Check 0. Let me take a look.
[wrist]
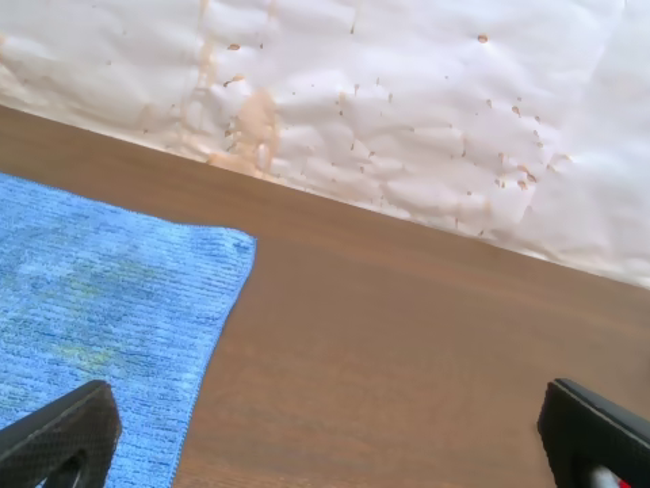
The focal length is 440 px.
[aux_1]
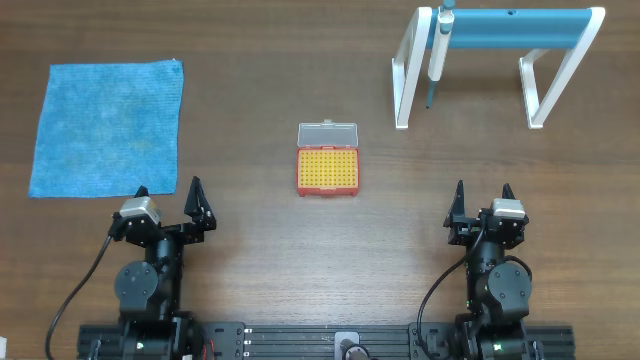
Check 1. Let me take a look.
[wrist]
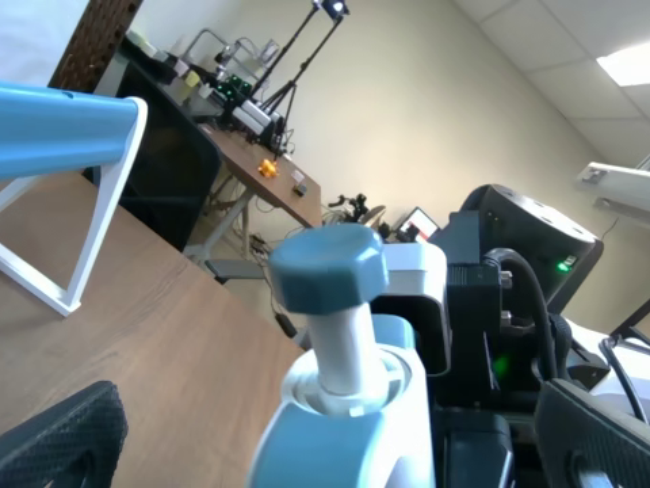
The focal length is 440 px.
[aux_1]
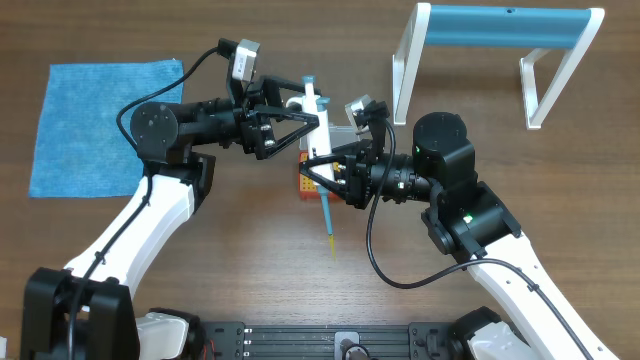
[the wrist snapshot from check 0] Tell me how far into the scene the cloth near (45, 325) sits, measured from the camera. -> Around 29.9 cm
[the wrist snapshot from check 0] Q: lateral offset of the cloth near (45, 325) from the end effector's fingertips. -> Left by 19.8 cm
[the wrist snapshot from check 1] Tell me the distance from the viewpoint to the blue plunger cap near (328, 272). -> Around 6.5 cm
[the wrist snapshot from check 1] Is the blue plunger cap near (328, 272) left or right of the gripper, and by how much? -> Right by 0.2 cm
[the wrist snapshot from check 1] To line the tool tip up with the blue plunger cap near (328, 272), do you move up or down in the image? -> Up
